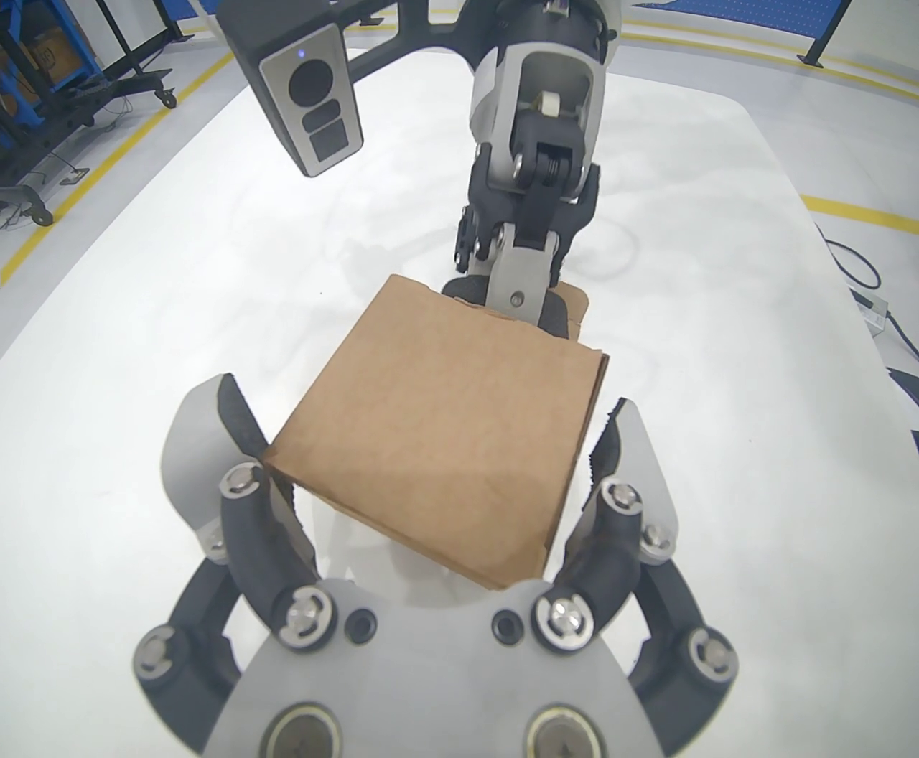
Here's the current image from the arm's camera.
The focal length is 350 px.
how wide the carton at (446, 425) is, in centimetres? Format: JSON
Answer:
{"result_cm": 8.2}
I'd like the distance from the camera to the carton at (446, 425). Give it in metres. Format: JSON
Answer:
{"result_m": 0.102}
